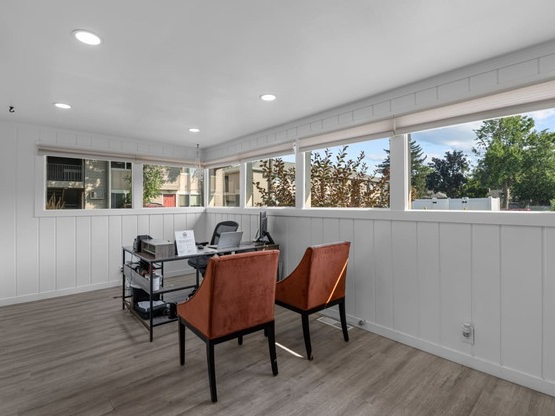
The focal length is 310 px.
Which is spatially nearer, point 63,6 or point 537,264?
point 63,6

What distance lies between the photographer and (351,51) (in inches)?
86.3

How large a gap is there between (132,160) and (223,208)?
64.7 inches

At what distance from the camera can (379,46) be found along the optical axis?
6.97 feet

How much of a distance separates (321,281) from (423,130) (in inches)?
63.0

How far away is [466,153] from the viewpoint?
103 inches

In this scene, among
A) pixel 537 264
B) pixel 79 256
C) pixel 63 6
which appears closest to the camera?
pixel 63 6

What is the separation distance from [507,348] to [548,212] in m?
1.02

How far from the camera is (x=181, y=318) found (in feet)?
7.82

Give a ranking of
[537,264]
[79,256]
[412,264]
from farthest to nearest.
[79,256], [412,264], [537,264]

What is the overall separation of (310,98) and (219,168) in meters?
2.98

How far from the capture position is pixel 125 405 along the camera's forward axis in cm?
199

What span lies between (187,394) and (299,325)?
147 cm

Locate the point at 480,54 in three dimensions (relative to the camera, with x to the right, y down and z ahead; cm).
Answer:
(146, -110, 225)

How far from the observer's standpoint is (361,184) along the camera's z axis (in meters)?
3.44

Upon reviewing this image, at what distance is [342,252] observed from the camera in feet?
9.21

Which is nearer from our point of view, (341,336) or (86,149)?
(341,336)

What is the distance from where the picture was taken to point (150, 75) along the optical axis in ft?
8.45

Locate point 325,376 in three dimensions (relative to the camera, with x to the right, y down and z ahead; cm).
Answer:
(36, 126, 234)

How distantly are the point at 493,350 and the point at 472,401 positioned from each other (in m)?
0.50

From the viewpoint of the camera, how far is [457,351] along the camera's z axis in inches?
99.9

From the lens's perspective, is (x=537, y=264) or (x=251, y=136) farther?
(x=251, y=136)

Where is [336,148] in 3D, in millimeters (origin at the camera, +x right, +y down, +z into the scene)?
(702, -709, 3717)
